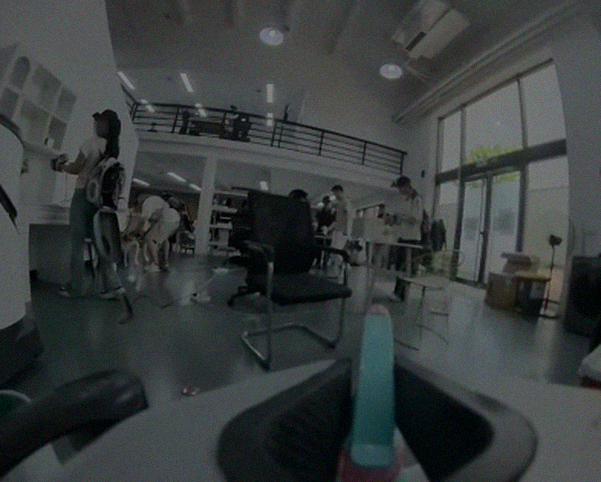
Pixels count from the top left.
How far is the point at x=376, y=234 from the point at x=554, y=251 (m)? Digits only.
2.49
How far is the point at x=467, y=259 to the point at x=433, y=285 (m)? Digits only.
3.31
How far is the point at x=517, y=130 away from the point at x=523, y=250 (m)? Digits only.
2.19
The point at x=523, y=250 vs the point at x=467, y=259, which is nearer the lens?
point at x=523, y=250
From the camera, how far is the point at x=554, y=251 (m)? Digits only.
1.83
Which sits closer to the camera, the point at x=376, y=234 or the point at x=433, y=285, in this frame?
point at x=433, y=285
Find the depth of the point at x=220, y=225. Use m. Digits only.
5.48
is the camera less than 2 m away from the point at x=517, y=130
Nope.
